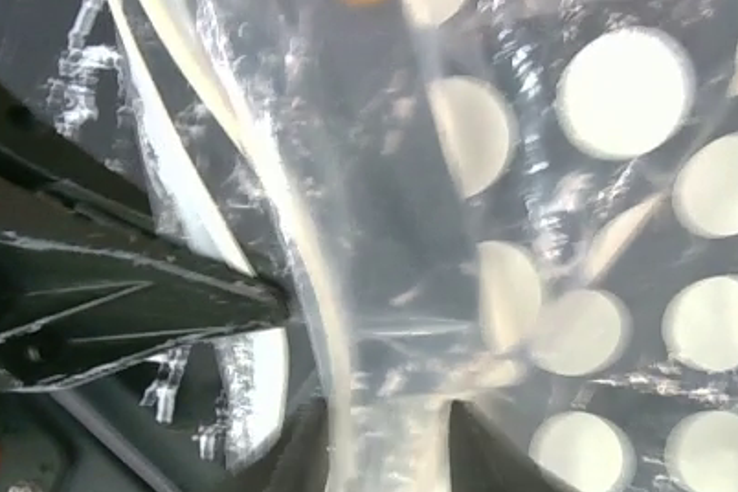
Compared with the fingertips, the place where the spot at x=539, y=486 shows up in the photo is lower.
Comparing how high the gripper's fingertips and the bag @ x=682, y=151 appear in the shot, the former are lower.
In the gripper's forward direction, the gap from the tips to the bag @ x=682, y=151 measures 12.8 cm.
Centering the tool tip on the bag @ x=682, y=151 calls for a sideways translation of 10.4 cm right.
